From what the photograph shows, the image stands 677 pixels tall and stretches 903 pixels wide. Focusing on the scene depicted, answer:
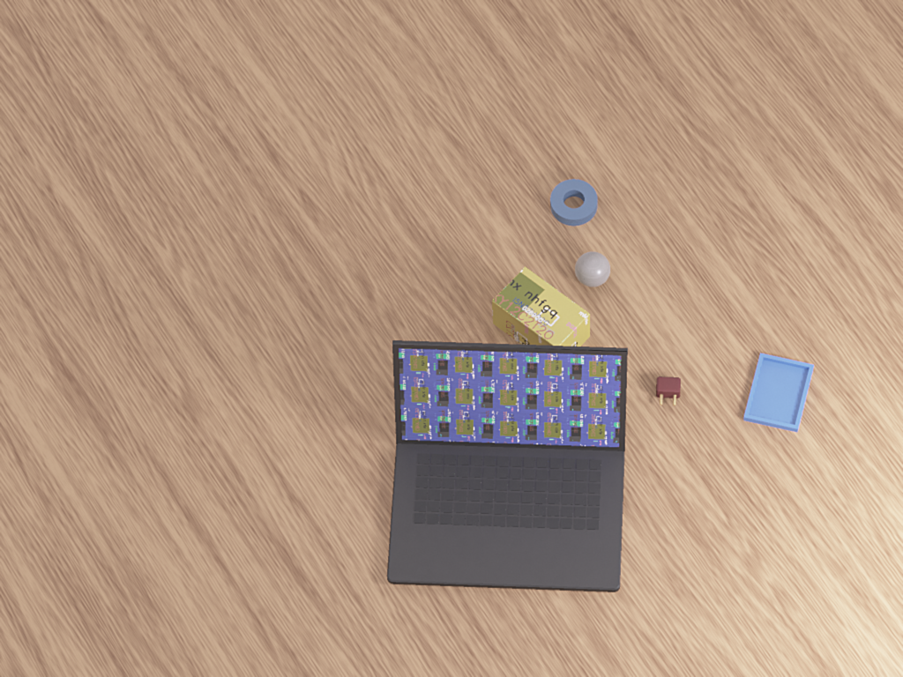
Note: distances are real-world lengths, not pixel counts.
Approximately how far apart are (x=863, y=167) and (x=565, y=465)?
676 mm

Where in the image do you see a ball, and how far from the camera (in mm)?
(593, 269), 5137 mm

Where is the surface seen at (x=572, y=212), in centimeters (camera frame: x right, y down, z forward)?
(18.1, -18.8, 522.0)

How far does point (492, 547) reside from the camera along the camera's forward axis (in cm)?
496.8

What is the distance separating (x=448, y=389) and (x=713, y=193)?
56.6cm

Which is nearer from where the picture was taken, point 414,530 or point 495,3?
point 414,530

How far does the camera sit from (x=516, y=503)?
16.405ft

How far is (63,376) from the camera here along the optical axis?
202.24 inches

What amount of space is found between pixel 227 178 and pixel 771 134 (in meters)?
0.824

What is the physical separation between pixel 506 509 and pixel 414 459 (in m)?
0.154

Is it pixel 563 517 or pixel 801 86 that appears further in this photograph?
pixel 801 86

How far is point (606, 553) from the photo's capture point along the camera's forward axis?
4958mm

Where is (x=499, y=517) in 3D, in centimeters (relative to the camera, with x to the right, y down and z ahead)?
(6.8, 25.5, 498.9)

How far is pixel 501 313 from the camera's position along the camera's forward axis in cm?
510.3

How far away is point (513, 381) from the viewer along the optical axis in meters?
4.948

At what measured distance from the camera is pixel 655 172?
5270 mm

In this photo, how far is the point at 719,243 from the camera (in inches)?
205.02
